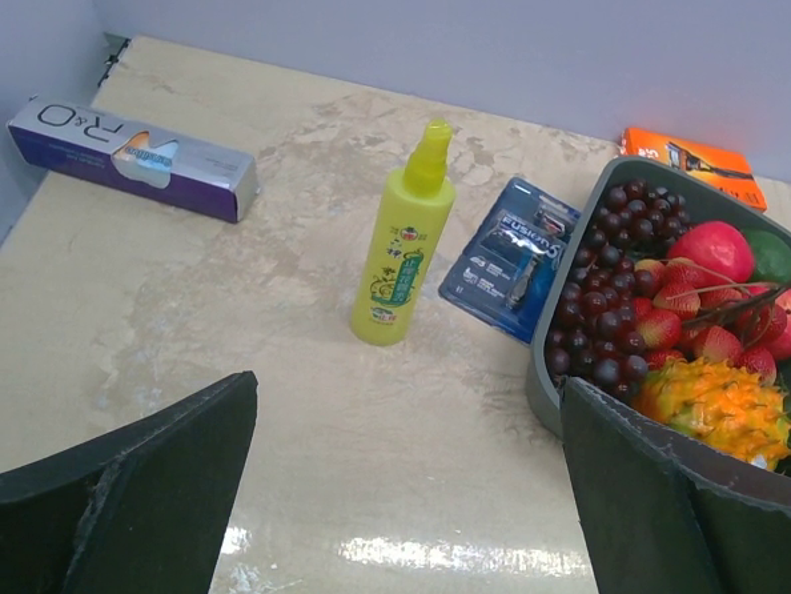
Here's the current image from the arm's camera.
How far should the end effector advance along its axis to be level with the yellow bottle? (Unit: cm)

Around 16.8 cm to go.

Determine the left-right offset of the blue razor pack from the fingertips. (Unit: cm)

Just about 7.2 cm to the right.

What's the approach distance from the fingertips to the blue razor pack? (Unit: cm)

Estimated 26.8 cm.

